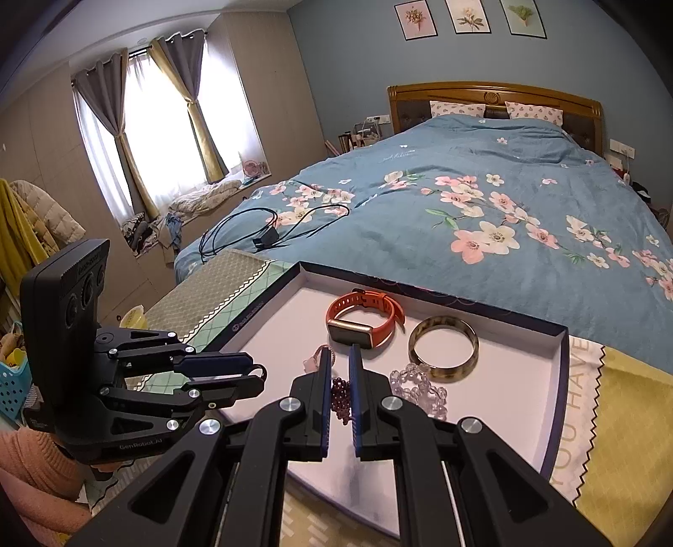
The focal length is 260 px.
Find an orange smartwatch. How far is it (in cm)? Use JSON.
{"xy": [342, 331], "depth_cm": 22.6}
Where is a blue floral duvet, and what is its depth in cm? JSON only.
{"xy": [501, 213], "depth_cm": 47.6}
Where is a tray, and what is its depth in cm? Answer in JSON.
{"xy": [517, 386], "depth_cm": 16.0}
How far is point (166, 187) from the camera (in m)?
1.868
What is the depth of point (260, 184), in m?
2.237
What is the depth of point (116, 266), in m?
1.401
